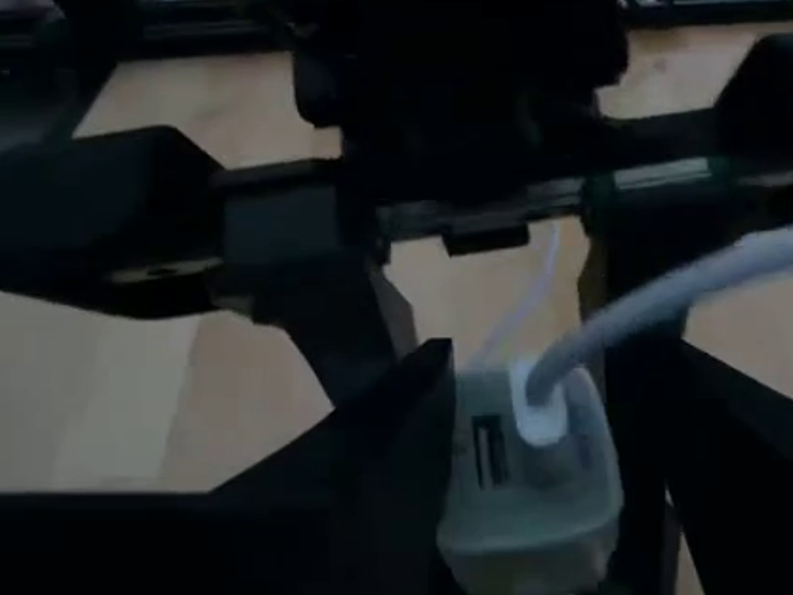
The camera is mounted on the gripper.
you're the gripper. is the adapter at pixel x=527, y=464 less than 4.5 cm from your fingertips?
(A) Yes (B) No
(A) Yes
